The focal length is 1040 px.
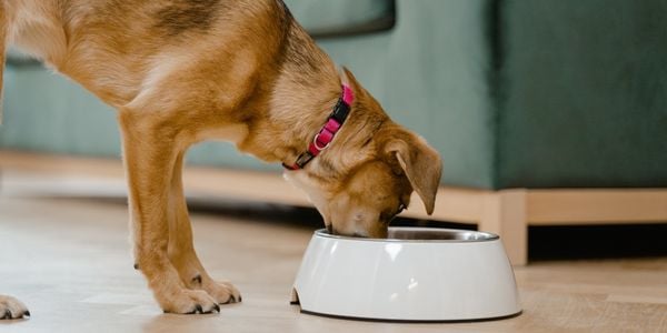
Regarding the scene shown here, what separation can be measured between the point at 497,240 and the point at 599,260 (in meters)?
1.03

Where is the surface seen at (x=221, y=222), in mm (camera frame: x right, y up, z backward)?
(-454, -228, -4242)

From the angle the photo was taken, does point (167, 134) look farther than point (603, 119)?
No

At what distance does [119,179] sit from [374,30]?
1.95 m

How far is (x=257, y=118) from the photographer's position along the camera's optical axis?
2336 mm

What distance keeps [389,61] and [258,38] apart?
2.76ft

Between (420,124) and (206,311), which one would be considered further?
(420,124)

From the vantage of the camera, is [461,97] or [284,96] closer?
[284,96]

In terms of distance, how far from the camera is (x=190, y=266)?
7.80ft

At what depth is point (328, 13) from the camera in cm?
324

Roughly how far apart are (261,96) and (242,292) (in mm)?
460

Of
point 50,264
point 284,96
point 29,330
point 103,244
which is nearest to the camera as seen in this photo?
point 29,330

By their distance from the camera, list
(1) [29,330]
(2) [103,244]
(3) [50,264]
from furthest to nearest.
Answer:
(2) [103,244], (3) [50,264], (1) [29,330]

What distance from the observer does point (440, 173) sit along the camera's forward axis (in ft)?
7.04

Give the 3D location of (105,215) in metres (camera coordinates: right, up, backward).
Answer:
(-0.98, -0.21, -4.48)

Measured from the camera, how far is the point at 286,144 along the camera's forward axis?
7.74ft

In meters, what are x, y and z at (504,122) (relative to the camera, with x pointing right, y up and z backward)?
(0.46, 0.12, -2.79)

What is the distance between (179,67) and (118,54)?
0.18m

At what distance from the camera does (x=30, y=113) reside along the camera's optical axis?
4879 mm

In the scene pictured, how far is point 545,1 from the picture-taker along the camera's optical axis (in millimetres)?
2828

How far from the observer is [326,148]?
2.33 metres

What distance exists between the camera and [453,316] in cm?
202

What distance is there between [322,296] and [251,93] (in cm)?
50
